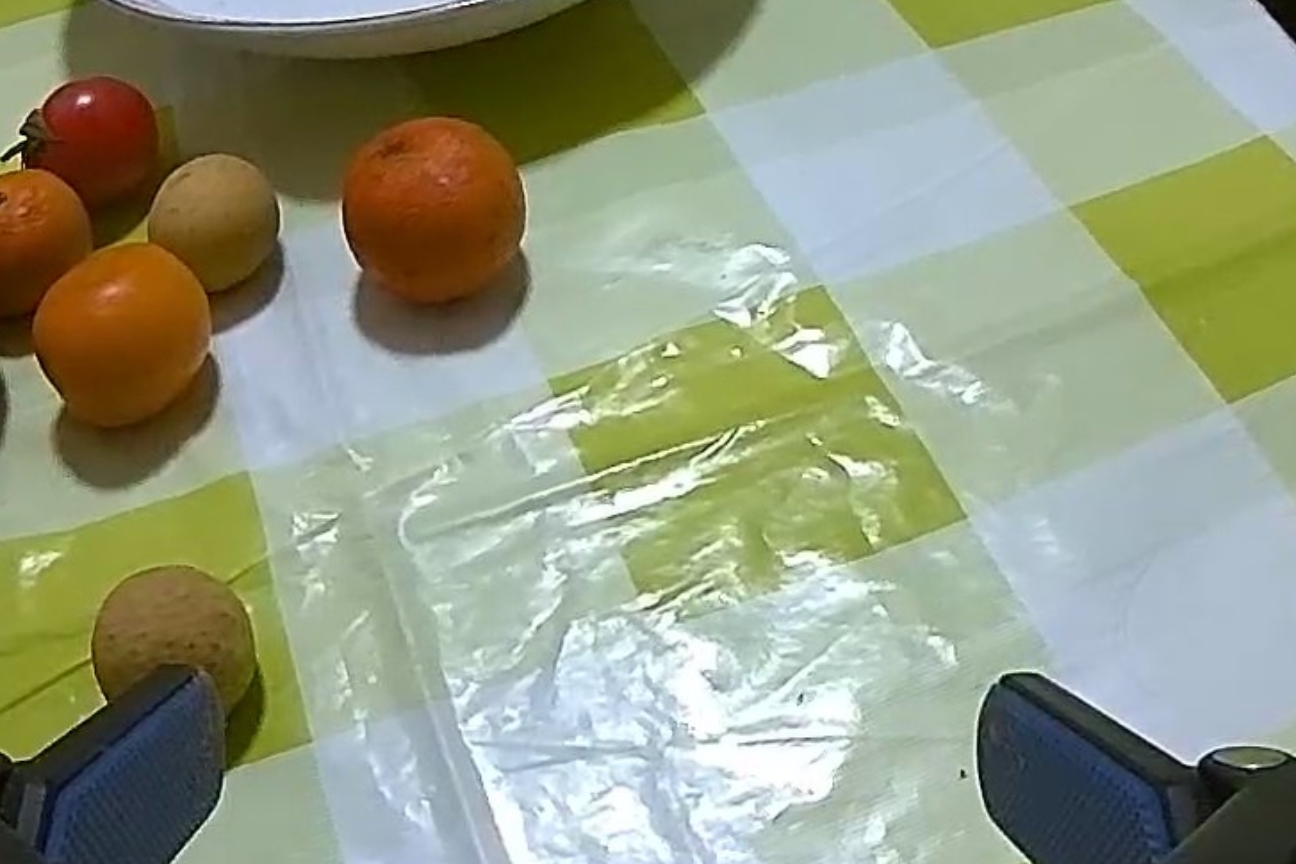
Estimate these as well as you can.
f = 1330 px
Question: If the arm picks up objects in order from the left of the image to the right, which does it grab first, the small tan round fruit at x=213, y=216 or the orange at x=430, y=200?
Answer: The small tan round fruit

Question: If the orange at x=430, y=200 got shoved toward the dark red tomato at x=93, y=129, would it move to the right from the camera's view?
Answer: No

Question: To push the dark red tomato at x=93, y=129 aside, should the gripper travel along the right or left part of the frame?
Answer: Left

